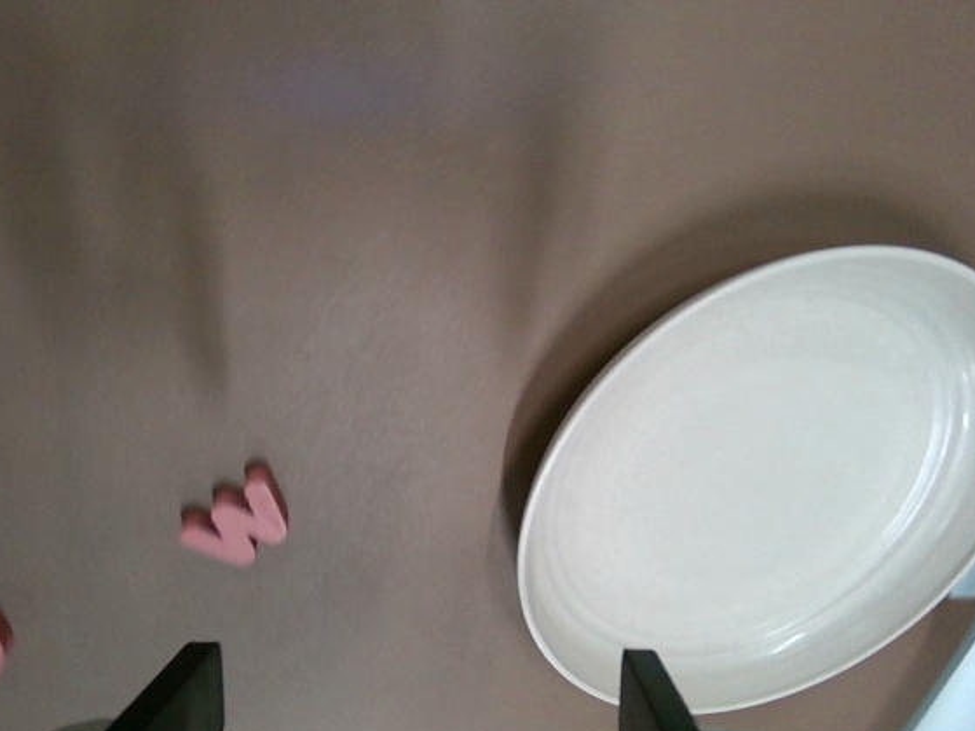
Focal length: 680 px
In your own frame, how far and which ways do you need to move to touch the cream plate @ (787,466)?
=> 0.134 metres to the right / 0.038 metres up / 0.098 metres forward
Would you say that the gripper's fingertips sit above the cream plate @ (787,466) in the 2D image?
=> no
